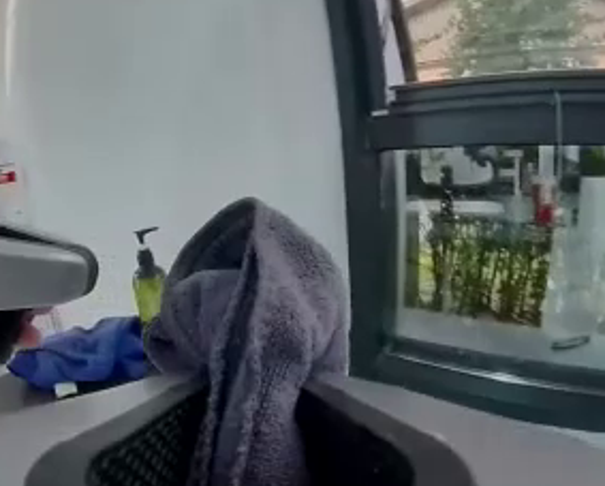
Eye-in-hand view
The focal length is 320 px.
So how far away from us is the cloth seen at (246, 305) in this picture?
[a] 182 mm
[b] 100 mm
b
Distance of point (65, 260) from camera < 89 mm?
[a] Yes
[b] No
b
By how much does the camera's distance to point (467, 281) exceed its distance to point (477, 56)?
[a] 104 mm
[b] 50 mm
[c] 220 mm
c
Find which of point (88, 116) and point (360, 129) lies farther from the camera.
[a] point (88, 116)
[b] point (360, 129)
a
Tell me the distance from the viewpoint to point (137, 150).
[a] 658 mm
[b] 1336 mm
a
